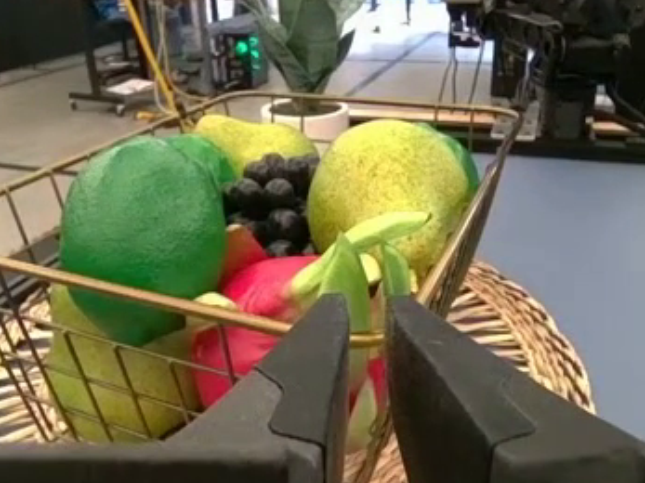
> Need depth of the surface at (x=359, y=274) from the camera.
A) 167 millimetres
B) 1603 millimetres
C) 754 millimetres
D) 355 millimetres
A
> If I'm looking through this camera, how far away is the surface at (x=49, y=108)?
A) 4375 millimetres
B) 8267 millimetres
A
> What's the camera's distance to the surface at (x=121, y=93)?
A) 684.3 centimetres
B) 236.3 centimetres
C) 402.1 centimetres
C
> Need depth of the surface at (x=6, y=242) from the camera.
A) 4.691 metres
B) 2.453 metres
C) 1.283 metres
B
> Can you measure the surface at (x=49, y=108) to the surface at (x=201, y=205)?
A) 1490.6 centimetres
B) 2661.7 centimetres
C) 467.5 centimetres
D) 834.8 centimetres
C
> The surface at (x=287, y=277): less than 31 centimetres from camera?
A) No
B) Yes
B
